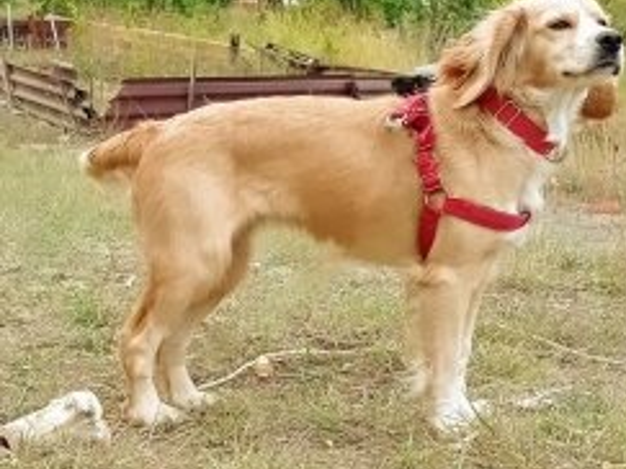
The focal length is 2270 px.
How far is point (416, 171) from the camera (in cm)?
296.8
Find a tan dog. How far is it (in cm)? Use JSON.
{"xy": [356, 189], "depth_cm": 294.1}
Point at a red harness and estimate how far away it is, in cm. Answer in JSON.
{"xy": [431, 171], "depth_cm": 294.6}
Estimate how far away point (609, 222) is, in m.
2.997
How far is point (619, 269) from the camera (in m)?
3.008
